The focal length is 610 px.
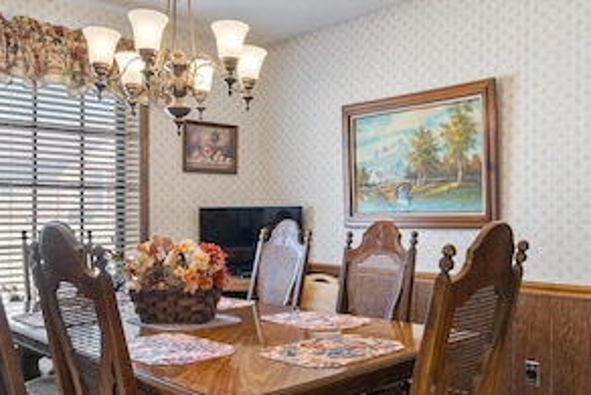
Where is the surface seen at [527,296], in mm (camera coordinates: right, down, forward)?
(1268, 544, 3282)

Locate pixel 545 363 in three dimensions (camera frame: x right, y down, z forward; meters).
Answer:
(1.34, 0.89, 3.19)

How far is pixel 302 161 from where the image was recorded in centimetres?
468

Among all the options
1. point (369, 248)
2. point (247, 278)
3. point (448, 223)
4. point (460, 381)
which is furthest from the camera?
point (247, 278)

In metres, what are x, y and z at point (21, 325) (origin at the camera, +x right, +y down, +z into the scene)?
(-1.09, 0.51, 2.48)

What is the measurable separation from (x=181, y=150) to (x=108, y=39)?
6.55 feet

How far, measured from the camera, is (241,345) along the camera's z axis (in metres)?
2.11

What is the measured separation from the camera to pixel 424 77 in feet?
12.6

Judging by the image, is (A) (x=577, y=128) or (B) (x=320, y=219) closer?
(A) (x=577, y=128)

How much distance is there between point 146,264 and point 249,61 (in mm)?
927

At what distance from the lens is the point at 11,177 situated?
3800 mm

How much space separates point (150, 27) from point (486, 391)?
1.74 metres

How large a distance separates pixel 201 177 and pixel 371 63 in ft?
4.92

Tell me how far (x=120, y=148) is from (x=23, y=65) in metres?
0.84

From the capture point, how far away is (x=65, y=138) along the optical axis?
404 cm

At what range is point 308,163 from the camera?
4627 mm

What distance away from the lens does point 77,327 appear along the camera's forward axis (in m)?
1.74

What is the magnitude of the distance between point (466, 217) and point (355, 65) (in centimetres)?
138

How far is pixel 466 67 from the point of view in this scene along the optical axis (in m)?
3.62

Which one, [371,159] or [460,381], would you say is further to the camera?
[371,159]

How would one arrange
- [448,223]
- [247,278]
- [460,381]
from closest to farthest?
[460,381]
[448,223]
[247,278]

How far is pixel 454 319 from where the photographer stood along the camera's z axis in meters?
1.42

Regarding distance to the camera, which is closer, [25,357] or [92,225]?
[25,357]
